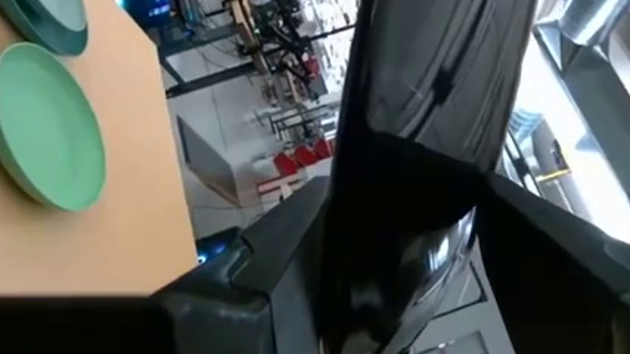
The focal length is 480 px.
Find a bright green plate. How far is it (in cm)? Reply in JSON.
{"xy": [45, 132], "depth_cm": 68.3}
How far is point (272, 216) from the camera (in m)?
0.082
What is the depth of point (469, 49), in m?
0.091
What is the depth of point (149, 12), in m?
2.767
